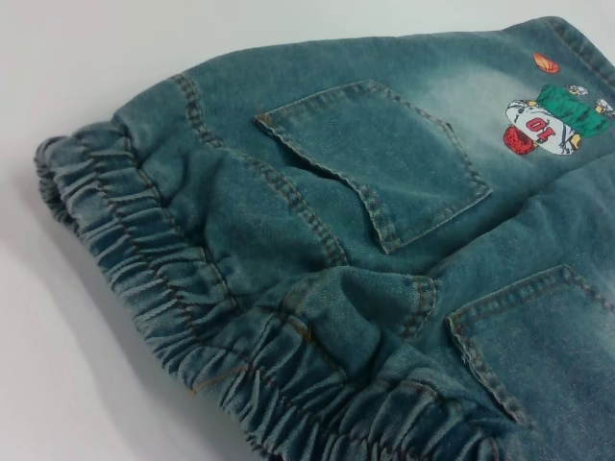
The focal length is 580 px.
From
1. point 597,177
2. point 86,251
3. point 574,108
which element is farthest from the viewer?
point 574,108

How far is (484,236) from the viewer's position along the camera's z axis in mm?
306

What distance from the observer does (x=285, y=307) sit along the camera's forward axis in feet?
0.787

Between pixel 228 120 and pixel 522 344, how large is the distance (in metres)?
0.191

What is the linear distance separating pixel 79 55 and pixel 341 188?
16.1 centimetres

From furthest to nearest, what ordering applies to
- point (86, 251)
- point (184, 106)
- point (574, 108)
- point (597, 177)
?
point (574, 108)
point (597, 177)
point (184, 106)
point (86, 251)

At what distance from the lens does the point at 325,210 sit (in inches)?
11.36

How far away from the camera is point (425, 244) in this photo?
315 mm

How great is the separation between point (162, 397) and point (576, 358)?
0.689 feet

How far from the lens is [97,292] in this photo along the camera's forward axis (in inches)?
9.35

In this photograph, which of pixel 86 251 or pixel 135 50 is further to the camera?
pixel 135 50

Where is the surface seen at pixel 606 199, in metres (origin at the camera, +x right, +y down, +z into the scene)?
(0.192, -0.021, 0.372)

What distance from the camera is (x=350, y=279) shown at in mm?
258

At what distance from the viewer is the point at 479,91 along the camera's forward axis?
0.446m

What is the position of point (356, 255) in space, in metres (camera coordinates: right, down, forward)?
(0.027, 0.011, 0.279)

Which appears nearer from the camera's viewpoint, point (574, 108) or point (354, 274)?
point (354, 274)

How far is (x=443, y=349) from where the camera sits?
27.9cm

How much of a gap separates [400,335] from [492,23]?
0.392m

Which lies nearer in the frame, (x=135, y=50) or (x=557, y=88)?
(x=135, y=50)

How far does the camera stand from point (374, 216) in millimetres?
303

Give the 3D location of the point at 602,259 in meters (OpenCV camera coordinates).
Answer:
(0.181, 0.016, 0.355)

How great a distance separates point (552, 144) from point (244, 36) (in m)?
0.235

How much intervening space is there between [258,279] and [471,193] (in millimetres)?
166
